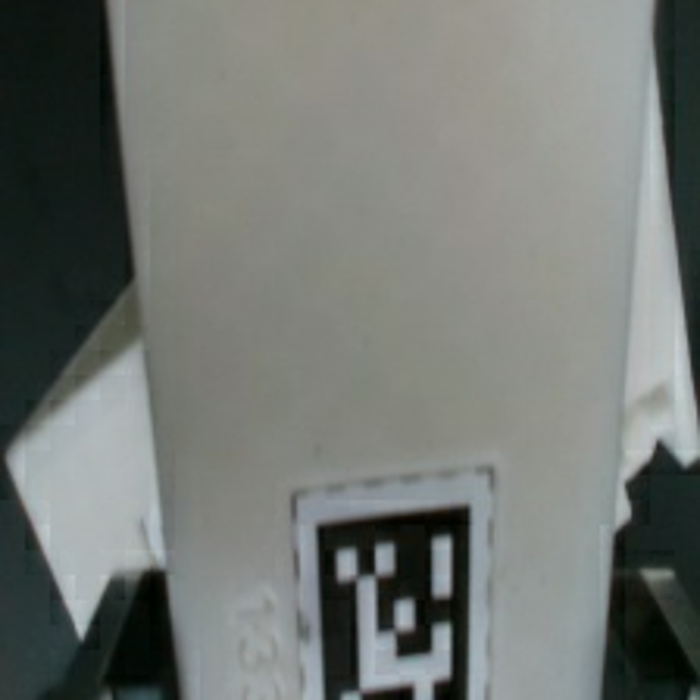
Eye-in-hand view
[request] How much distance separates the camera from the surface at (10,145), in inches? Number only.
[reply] 8.2
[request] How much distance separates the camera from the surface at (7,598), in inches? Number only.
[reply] 9.4
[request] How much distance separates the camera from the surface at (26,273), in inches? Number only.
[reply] 8.5
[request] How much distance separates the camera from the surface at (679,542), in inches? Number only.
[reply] 10.2
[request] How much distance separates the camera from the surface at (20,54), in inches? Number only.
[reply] 8.0
